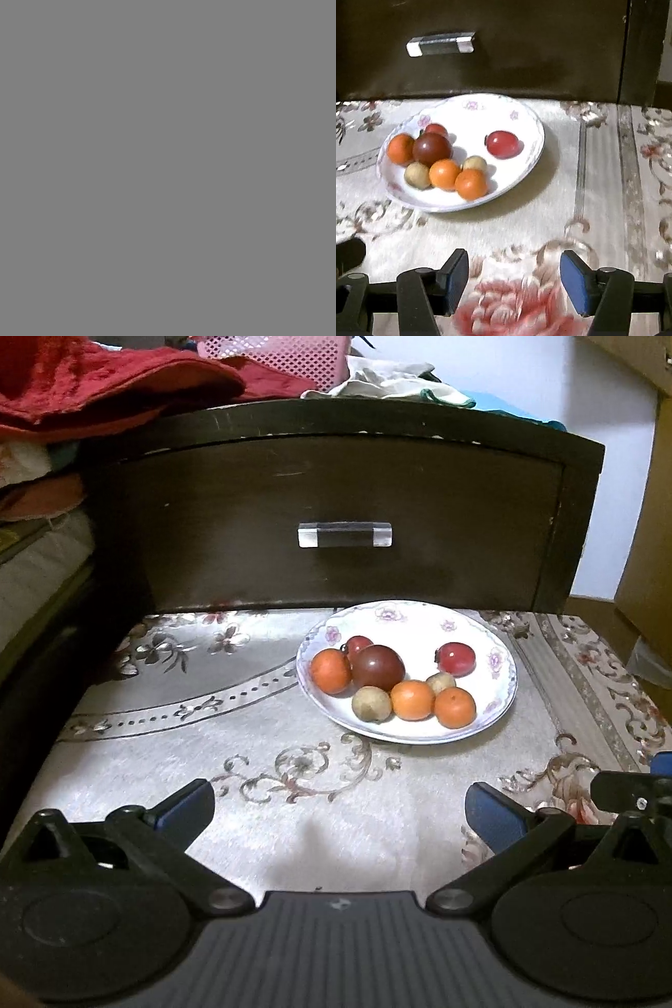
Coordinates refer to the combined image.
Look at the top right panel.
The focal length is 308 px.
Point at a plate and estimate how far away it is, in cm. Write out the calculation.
Location: (535, 134)
Edges: (385, 190), (537, 116)
Apparent size = sqrt((537 - 385)^2 + (190 - 116)^2) = 169 px
True size: about 17.7 cm
Distance = focal length * true size / apparent size = 308 * 17.7 / 169 = 32.3 cm
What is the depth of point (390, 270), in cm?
25.3
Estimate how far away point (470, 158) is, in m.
0.30
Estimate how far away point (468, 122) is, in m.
0.37
